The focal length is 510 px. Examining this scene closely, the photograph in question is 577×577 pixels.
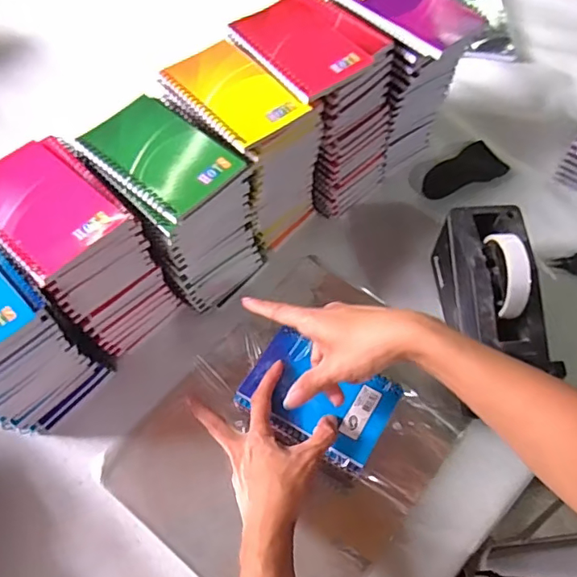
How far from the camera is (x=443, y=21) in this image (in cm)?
49.8

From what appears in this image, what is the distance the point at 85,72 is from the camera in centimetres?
76.3

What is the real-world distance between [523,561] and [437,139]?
937mm

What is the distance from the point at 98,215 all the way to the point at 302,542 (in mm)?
329

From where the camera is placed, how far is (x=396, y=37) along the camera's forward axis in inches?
19.82

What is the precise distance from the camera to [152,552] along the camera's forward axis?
43.0 centimetres

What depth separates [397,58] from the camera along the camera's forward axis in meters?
0.516

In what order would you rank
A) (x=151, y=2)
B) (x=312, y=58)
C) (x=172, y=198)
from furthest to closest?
(x=151, y=2), (x=312, y=58), (x=172, y=198)

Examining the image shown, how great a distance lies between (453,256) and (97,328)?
1.160 ft

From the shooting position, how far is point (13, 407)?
1.446 ft

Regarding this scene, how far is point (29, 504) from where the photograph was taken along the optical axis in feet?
1.466

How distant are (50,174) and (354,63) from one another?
0.931 ft

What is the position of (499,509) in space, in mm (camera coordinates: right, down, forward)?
(193, 202, 440)

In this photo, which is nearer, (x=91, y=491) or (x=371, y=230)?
(x=91, y=491)

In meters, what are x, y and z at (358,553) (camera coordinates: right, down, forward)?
(0.062, 0.235, 0.430)

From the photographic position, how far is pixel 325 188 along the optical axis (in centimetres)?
58.3

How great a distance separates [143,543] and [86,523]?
0.053 metres

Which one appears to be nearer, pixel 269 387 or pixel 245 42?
pixel 269 387

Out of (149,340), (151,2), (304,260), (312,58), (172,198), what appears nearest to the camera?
(172,198)

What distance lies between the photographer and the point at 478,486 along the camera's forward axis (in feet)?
1.476

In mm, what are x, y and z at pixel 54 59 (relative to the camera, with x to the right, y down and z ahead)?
(-332, -324, 770)

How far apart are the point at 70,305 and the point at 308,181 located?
273mm

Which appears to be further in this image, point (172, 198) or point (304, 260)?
point (304, 260)
